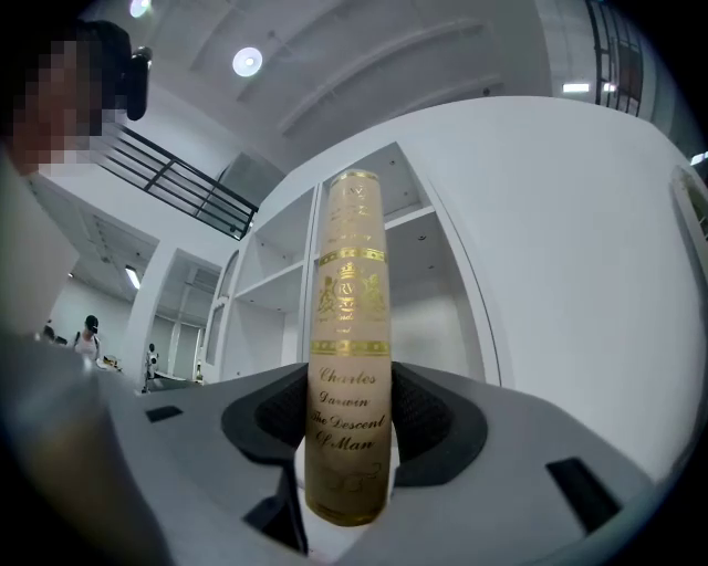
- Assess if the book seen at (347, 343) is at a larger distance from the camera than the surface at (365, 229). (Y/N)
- N.
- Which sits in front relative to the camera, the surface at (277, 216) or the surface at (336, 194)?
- The surface at (336, 194).
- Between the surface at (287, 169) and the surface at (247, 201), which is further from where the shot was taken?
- The surface at (287, 169).
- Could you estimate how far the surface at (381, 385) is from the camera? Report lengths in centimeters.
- 7.5cm.
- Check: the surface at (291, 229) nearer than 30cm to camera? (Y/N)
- N.
